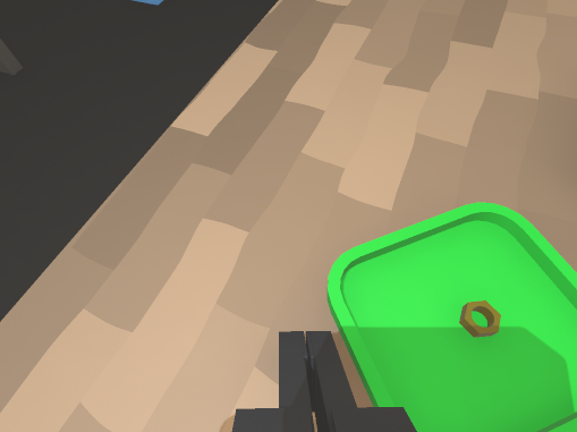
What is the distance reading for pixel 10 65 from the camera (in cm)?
176.4

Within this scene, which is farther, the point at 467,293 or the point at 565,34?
the point at 565,34

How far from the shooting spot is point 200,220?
0.629 ft

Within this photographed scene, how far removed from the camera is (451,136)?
21.3cm

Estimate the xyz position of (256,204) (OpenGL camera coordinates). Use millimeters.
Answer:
(-18, 6, -195)

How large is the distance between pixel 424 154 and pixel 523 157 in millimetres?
53

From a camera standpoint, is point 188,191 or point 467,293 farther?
point 188,191

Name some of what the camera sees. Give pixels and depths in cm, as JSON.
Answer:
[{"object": "nut", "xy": [486, 312], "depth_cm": 15.1}, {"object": "tray", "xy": [497, 379], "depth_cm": 14.2}]

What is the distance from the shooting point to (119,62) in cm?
179.5

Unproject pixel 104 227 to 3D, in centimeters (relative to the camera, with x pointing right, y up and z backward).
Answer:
(-10.2, -0.6, -19.3)

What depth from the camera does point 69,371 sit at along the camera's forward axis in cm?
15.5

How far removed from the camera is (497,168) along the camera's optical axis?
0.20 m

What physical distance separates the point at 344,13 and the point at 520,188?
20.1 cm

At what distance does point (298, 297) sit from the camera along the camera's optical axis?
0.545 feet

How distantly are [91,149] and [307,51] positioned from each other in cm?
149.3

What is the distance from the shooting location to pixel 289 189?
19.9 cm

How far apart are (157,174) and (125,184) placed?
19 mm
